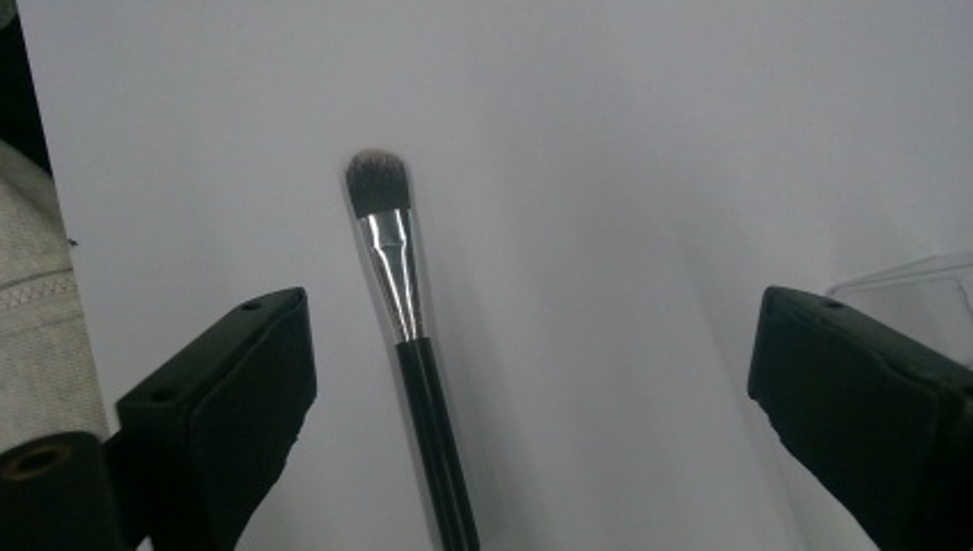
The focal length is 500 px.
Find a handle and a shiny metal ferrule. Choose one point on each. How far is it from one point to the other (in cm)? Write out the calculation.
Handle: at (421, 377), depth ≈ 17.0 cm
Shiny metal ferrule: at (386, 226), depth ≈ 18.0 cm
Difference in the image plane ≈ 5.4 cm
Depth difference = 18.0 − 17.0 = 1.0 cm
Distance = √(difference in the image plane² + depth difference²) = √(5.4² + 1.0²) = 5.5 cm
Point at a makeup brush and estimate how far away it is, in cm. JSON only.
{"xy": [377, 177], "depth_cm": 18.1}
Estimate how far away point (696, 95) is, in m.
0.201
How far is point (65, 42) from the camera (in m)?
0.183
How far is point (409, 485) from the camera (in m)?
0.169
